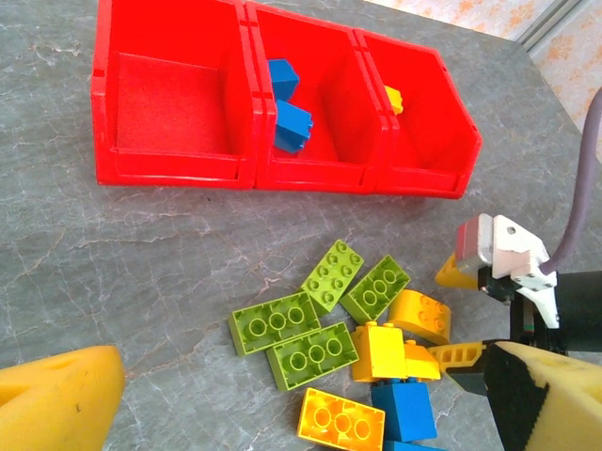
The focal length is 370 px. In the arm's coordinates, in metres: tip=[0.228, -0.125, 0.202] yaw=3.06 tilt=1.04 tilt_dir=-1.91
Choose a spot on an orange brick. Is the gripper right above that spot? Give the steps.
Orange brick: pixel (340, 419)
Where the gripper would land: (189, 411)
Offset right in the image ≈ 0.104 m
Offset up in the image ≈ -0.004 m
Image right, in the arm's axes = (cos(yaw), sin(yaw)) = (cos(3.06), sin(3.06)) = (-0.997, 0.082)
Image up, in the arm's axes = (-sin(yaw), cos(yaw)) = (-0.082, -0.997)
Move = offset right * image right + offset up * image up = 0.104 * (-0.997, 0.082) + (-0.004) * (-0.082, -0.997) = (-0.103, 0.013) m
New position = tip + move = (0.228, -0.125) + (-0.103, 0.013) = (0.125, -0.112) m
Length of the move = sqrt((-0.103)^2 + 0.013^2) = 0.104 m
Lined up (within 0.02 m)? 0.104 >= 0.02, so no
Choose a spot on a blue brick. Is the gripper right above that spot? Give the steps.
Blue brick: pixel (403, 409)
Where the gripper would land: (189, 411)
Offset right in the image ≈ 0.148 m
Offset up in the image ≈ 0.003 m
Image right, in the arm's axes = (cos(yaw), sin(yaw)) = (cos(3.06), sin(3.06)) = (-0.997, 0.082)
Image up, in the arm's axes = (-sin(yaw), cos(yaw)) = (-0.082, -0.997)
Move = offset right * image right + offset up * image up = 0.148 * (-0.997, 0.082) + 0.003 * (-0.082, -0.997) = (-0.148, 0.009) m
New position = tip + move = (0.228, -0.125) + (-0.148, 0.009) = (0.080, -0.116) m
Length of the move = sqrt((-0.148)^2 + 0.009^2) = 0.148 m
Lined up (within 0.02 m)? 0.148 >= 0.02, so no
